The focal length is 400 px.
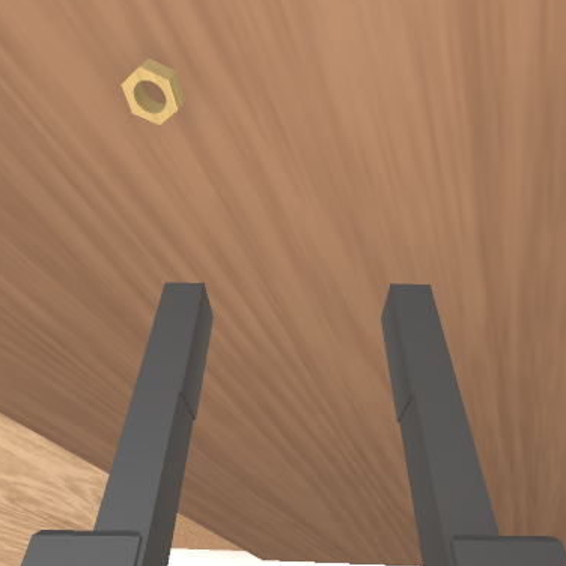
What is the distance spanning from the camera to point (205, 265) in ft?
0.629

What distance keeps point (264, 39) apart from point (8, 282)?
0.191m

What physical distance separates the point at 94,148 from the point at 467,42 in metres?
0.134

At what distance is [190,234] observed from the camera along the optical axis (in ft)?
0.584

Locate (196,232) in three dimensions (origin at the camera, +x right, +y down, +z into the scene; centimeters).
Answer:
(-3.9, -2.3, 17.7)

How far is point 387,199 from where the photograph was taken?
0.501 ft

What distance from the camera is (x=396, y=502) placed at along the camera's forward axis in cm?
40.7

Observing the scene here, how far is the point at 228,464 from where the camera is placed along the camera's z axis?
1.257ft

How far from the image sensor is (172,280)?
202mm

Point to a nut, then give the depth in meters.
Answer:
(142, 98), 0.131 meters

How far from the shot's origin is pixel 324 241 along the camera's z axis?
0.564ft

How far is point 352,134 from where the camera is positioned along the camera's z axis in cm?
13.6

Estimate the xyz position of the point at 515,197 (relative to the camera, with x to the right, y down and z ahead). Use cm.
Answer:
(8.7, -3.2, 14.5)
